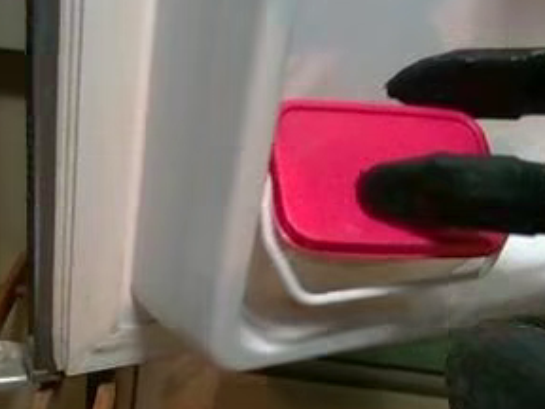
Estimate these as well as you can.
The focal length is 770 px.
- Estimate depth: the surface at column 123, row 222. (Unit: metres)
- Approx. 0.289 metres.
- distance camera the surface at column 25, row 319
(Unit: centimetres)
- Approx. 31.8 centimetres.
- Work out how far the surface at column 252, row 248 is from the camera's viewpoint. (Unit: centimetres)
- Approx. 26.9 centimetres.
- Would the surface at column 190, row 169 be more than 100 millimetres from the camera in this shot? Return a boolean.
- True
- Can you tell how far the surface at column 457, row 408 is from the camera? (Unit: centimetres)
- Approx. 10.2 centimetres.
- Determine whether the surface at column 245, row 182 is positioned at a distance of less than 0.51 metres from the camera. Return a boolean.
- True
